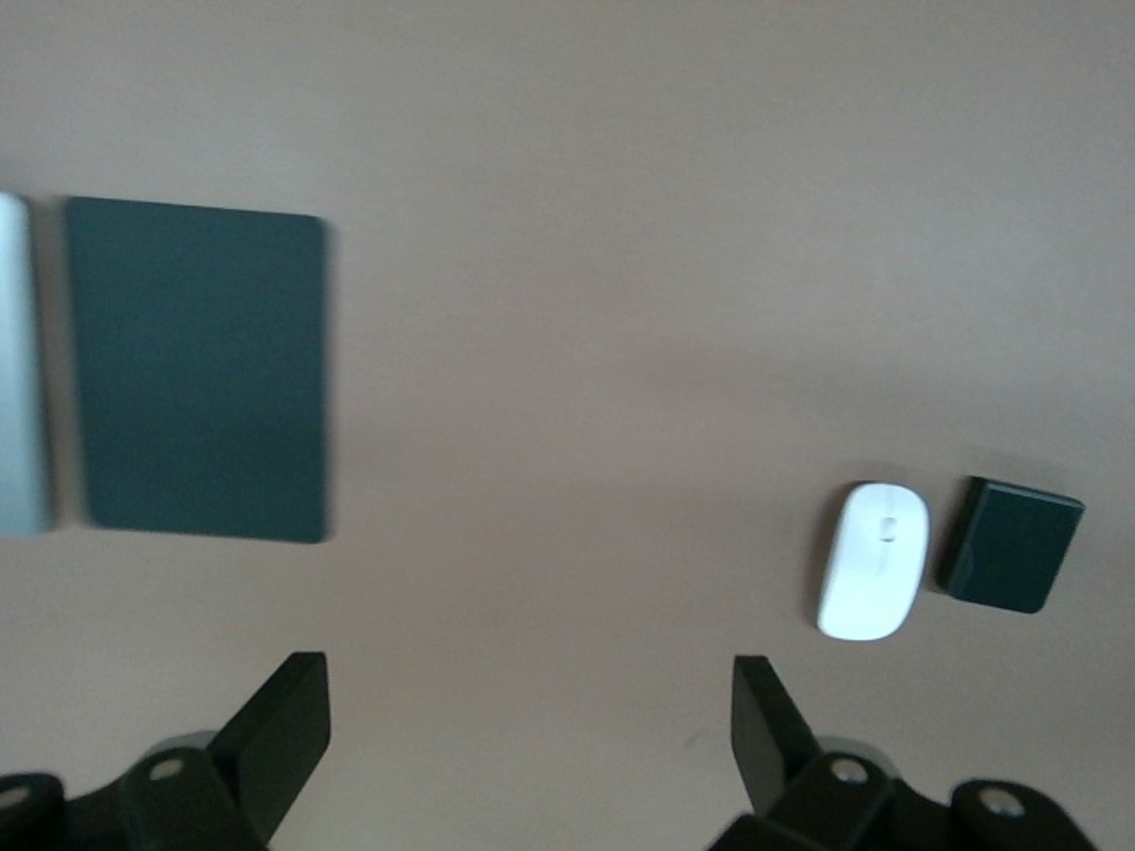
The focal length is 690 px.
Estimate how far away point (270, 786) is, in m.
0.12
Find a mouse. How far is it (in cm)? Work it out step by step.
Position in the image: (875, 562)
Edges: (860, 640), (893, 484)
Apparent size = √((893 - 860)² + (640 - 484)²) = 159 px
True size ≈ 11.0 cm
Depth = focal length · true size / apparent size = 690 · 11.0 / 159 = 47.7 cm
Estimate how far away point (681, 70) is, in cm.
39.4
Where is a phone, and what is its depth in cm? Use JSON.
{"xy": [1013, 546], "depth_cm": 45.7}
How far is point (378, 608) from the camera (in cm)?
46.4
